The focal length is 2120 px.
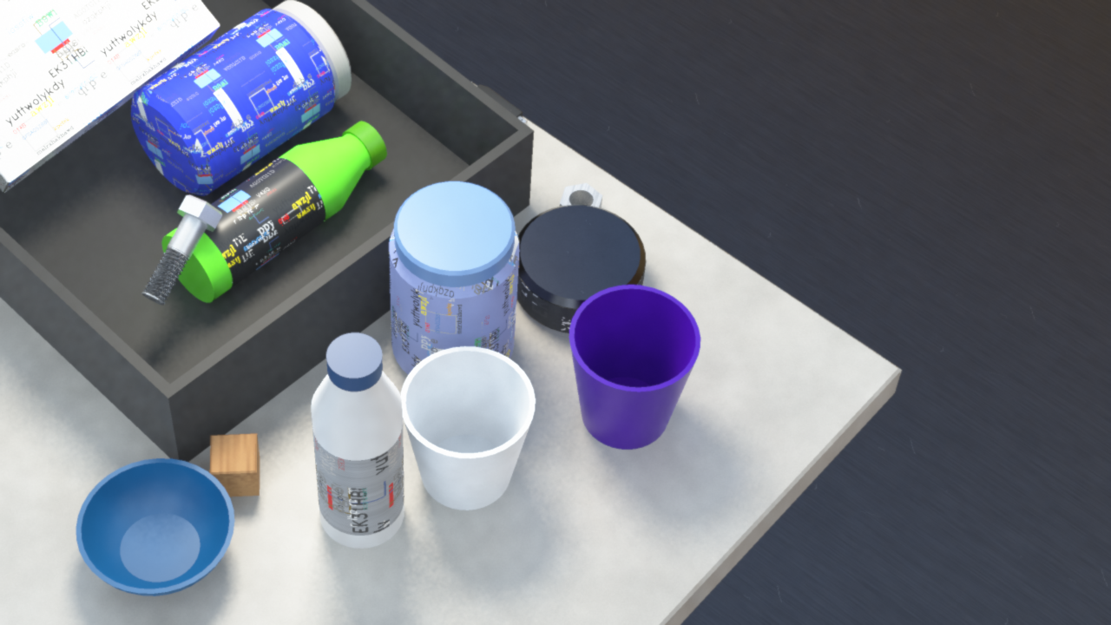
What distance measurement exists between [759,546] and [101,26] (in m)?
1.218

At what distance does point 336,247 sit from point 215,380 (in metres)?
0.168

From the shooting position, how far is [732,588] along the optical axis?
233.4 centimetres

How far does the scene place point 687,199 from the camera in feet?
8.737

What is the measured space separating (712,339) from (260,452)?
0.296m

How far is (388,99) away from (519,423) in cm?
31.0

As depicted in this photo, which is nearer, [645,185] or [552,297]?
[552,297]

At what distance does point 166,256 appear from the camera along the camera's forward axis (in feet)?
4.282

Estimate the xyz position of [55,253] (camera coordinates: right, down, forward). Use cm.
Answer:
(-32.4, -3.8, 137.4)

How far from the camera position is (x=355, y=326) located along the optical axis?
4.404ft

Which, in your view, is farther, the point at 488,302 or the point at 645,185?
the point at 645,185

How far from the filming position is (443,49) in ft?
9.171

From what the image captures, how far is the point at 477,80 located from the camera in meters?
2.766

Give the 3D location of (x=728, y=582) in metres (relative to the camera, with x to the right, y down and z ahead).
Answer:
(0.191, 0.298, 2.338)

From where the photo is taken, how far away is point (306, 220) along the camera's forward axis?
136.1 centimetres

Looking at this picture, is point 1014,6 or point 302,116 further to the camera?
point 1014,6

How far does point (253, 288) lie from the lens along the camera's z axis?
4.478ft
